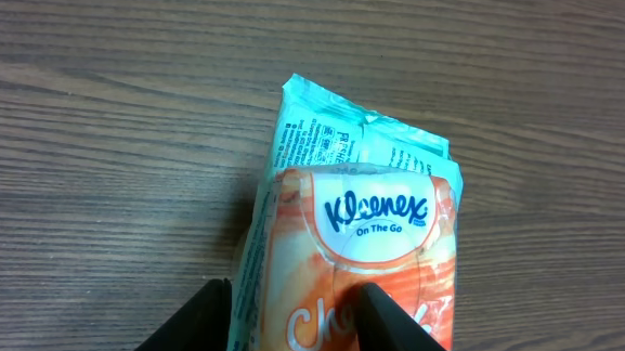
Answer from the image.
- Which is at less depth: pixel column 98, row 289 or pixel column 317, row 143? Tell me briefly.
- Looks like pixel column 317, row 143.
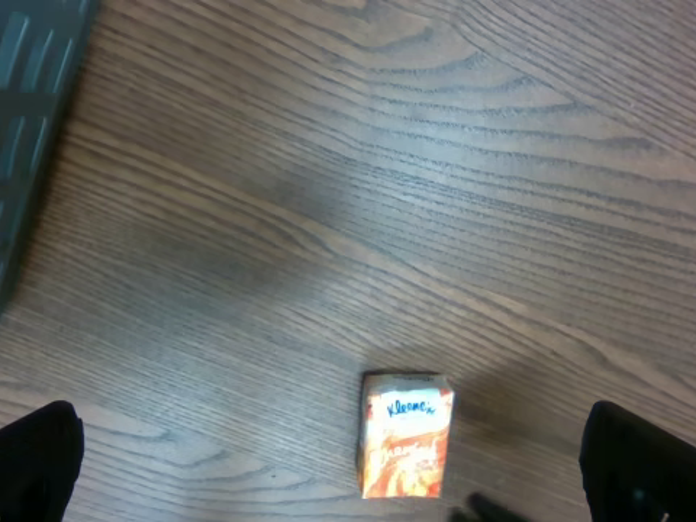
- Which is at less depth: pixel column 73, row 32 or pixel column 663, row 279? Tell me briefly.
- Looks like pixel column 73, row 32.
